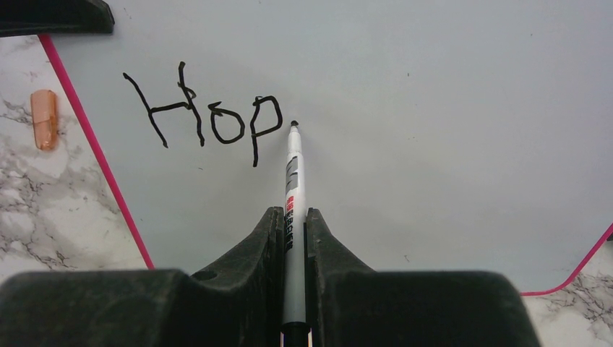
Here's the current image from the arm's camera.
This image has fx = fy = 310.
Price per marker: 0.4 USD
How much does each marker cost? 0.4 USD
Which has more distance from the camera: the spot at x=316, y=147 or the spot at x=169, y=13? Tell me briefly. The spot at x=316, y=147 is the more distant one.
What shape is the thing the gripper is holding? It is long, thin and cylindrical, with a narrow tip.
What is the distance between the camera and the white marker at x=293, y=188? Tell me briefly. About 15.5 cm from the camera.
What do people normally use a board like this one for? It is normally used for writing or drawing things that can be wiped off later.
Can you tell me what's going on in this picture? A black gripper holds a white marker against a pink-edged whiteboard with "Hop" handwritten on it in black, all on a marbled surface.
